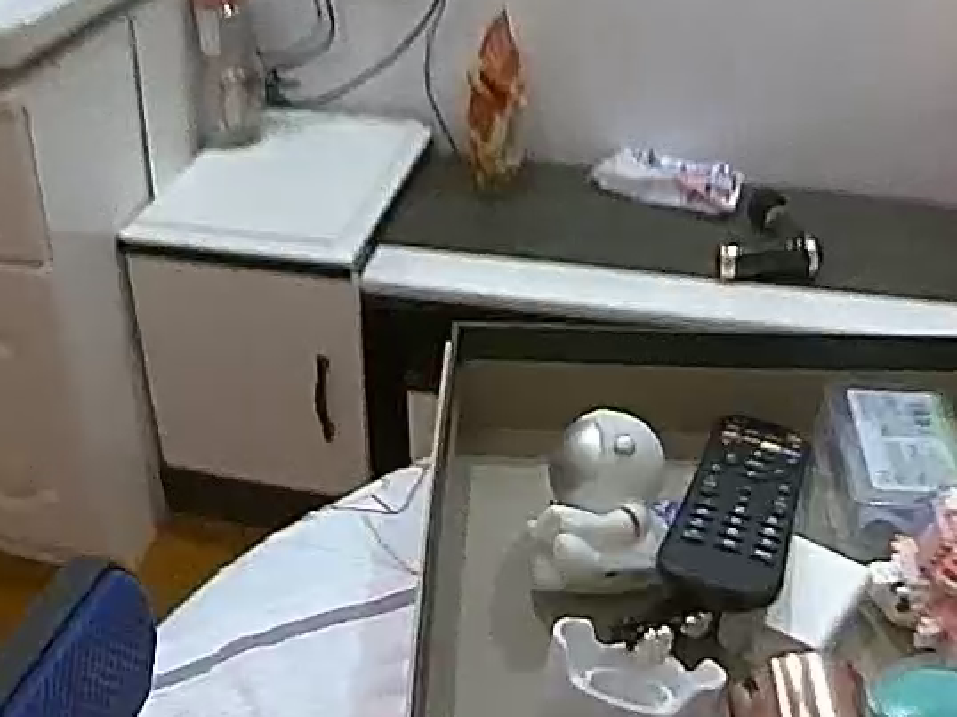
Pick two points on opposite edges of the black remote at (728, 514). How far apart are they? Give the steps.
Real size ≈ 4.4 cm
Edges: (679, 502), (791, 530)
Apparent size = √((791 - 679)² + (530 - 502)²) = 115 px
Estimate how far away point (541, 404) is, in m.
0.488
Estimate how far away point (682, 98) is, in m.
1.484
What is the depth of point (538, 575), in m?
0.397
